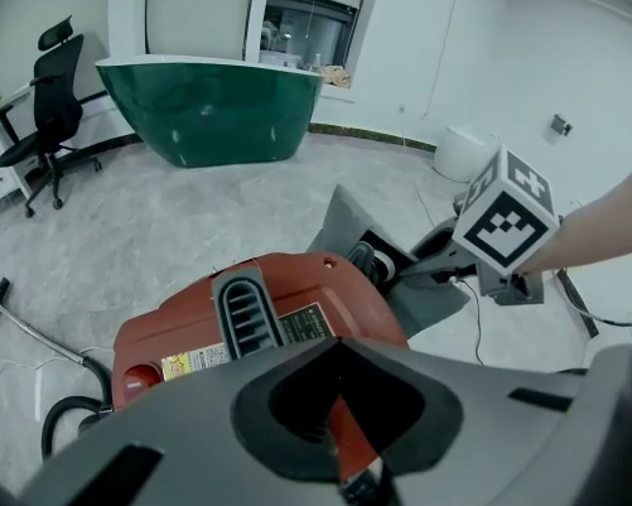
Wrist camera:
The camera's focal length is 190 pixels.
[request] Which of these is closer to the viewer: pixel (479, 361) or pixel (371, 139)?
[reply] Pixel (479, 361)
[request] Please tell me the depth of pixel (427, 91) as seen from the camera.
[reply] ~136.3 cm
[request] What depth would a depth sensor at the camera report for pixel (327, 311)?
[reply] ~15.7 cm
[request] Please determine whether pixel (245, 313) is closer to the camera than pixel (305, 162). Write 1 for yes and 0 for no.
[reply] 1
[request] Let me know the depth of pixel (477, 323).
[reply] ~63.6 cm
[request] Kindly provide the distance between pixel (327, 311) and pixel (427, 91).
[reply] ~232.4 cm
